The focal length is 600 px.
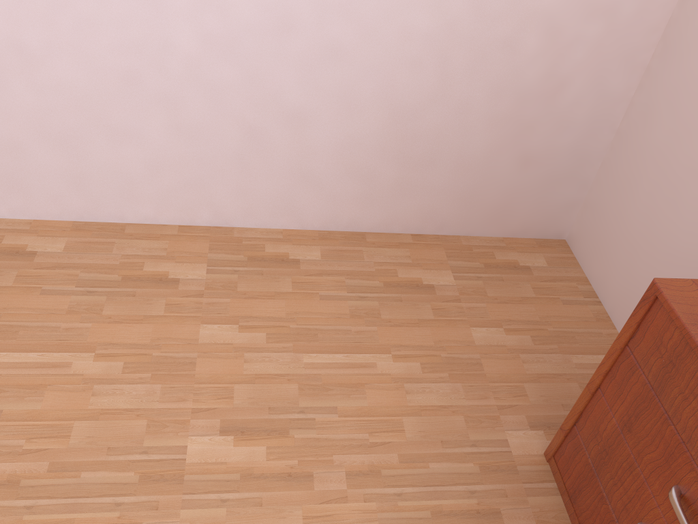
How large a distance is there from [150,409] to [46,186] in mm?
855

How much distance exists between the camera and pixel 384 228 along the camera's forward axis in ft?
7.08

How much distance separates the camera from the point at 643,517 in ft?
3.86

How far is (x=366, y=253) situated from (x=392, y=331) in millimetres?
359

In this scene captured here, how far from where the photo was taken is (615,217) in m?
1.97

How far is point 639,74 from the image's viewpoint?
1.85 meters

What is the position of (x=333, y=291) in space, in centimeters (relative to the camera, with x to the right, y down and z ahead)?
(-5, 9, 191)

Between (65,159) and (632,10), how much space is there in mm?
1726

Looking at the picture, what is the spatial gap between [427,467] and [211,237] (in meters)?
1.03

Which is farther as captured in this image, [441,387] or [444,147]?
[444,147]

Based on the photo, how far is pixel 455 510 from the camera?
1.42 metres

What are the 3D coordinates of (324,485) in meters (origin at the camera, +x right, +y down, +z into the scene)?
(-0.06, 0.52, 1.42)

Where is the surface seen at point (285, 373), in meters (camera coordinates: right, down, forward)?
(-0.17, 0.30, 1.65)

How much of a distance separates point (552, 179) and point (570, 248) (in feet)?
1.01

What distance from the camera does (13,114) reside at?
1.73m

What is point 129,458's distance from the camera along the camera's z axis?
1406 millimetres

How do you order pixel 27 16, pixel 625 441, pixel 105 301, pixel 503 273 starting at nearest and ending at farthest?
pixel 625 441 < pixel 27 16 < pixel 105 301 < pixel 503 273

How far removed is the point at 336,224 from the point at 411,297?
0.39 meters

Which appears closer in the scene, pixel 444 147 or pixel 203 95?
pixel 203 95

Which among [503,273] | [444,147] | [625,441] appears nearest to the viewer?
[625,441]

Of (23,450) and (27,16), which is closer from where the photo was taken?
(23,450)

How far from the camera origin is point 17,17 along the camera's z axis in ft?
5.13

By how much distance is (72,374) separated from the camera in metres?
1.56
